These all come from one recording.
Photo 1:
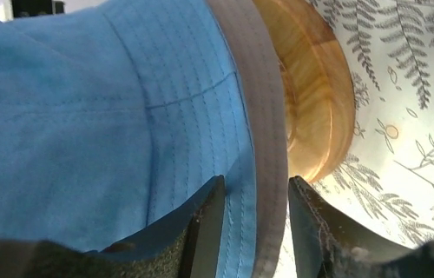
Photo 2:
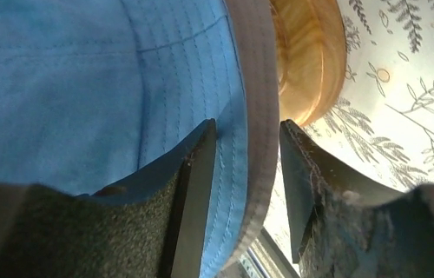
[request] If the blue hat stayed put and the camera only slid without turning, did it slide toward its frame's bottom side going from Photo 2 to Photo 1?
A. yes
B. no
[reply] B
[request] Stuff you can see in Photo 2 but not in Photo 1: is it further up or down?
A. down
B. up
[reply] A
